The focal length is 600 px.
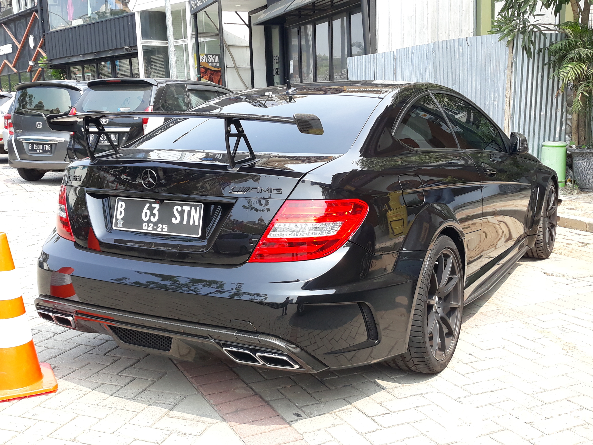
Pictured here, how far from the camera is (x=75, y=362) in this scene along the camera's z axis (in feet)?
11.5

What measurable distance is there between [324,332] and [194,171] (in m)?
0.92

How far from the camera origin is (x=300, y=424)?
278 cm

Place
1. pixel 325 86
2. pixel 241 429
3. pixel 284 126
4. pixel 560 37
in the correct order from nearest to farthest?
pixel 241 429 < pixel 284 126 < pixel 325 86 < pixel 560 37

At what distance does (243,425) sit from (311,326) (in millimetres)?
615

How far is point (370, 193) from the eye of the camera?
2729 millimetres

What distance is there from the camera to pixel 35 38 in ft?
113

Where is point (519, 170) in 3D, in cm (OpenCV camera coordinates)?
(170, -40, 461)

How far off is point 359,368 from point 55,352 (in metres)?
1.82

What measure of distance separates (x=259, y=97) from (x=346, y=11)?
44.0ft

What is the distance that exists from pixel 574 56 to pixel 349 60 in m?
5.99

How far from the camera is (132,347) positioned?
2.93 metres

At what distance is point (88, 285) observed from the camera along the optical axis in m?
2.88

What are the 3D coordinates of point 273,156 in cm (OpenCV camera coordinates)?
(-11, -32, 289)

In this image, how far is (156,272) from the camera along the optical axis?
107 inches

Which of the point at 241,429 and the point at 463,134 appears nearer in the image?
the point at 241,429

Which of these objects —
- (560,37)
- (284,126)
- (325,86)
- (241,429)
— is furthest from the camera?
(560,37)

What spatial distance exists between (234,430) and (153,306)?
2.19 feet

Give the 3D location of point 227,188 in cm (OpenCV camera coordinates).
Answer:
(-30, -15, 264)

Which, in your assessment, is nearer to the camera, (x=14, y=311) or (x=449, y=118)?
(x=14, y=311)

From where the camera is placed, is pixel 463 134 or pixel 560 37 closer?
pixel 463 134

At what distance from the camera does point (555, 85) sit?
9.37m

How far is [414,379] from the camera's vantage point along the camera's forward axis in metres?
3.24
